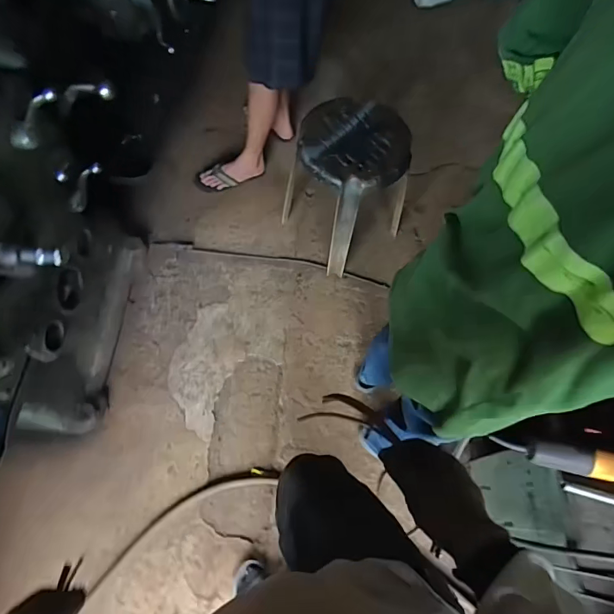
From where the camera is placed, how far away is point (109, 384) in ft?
4.352

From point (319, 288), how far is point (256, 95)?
64.3cm

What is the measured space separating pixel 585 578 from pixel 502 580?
0.518 metres

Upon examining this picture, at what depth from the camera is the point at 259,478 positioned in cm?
125.5

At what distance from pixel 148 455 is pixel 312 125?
107.2 cm

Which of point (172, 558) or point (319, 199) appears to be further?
point (319, 199)

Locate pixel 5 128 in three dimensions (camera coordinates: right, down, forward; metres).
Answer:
(-0.526, -0.311, 0.740)

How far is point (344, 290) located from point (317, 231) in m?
0.264

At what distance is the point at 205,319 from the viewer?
4.714 ft

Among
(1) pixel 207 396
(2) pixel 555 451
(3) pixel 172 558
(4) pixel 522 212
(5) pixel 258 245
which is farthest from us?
(5) pixel 258 245

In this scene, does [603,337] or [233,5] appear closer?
[603,337]

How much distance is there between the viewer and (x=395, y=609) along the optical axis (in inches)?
14.27

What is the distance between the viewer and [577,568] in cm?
74.1

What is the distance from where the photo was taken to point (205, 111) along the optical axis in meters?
1.564

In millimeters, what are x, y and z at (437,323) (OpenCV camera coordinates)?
(175, 22, 573)

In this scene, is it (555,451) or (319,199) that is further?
(319,199)

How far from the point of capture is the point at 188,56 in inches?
57.55

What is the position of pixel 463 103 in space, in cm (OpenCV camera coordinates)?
(61.2, -79.4, 165.7)

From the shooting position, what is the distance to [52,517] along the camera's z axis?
45.14 inches

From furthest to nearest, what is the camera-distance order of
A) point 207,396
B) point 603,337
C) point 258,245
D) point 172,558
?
1. point 258,245
2. point 207,396
3. point 172,558
4. point 603,337

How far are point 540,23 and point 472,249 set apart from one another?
0.818ft

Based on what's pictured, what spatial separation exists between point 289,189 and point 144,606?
50.60 inches

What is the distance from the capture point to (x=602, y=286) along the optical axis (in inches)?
13.88
